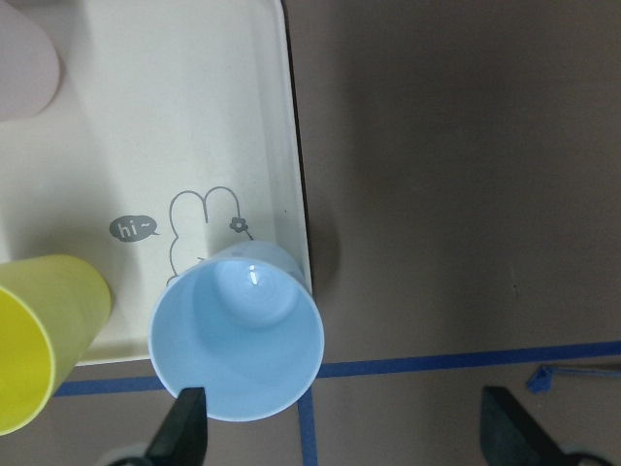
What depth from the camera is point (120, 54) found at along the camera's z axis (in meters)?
0.251

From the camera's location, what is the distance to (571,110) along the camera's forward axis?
10.33 inches

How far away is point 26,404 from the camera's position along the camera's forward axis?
21.5 centimetres

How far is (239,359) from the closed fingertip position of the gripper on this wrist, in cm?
9.9

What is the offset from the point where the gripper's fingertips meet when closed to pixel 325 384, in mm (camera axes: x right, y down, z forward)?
(-4, 41, 136)

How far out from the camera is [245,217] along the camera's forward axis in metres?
0.270

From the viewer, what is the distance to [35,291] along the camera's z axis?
0.668ft

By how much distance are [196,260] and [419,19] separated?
190mm

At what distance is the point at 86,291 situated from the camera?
24.6 centimetres

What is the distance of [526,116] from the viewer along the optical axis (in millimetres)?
262

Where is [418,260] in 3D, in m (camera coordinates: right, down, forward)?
(0.066, 0.016, 0.279)

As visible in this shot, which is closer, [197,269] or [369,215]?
[197,269]

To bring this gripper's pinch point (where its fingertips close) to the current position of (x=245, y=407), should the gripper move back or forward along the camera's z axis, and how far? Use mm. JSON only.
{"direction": "forward", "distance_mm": 51}

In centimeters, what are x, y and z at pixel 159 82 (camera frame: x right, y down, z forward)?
(-8.6, -8.6, 25.4)

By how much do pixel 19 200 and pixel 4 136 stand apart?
37 millimetres

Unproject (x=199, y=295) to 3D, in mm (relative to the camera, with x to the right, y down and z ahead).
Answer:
(-63, 34, 251)

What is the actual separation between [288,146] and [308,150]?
12 mm

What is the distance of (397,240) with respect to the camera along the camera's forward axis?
277 millimetres

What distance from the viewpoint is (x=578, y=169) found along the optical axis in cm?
26.9

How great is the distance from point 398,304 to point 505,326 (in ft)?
0.233

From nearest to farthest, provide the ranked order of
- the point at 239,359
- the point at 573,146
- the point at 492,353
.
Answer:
1. the point at 239,359
2. the point at 573,146
3. the point at 492,353

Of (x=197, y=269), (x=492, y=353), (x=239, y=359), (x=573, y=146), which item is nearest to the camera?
(x=197, y=269)

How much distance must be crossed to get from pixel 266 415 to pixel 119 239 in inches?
5.55

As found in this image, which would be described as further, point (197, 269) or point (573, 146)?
point (573, 146)

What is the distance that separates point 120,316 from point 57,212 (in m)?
0.073

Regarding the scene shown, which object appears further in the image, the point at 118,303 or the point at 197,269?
the point at 118,303

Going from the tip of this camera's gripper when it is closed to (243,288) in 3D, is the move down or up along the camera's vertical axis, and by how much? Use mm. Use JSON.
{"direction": "up", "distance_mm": 24}
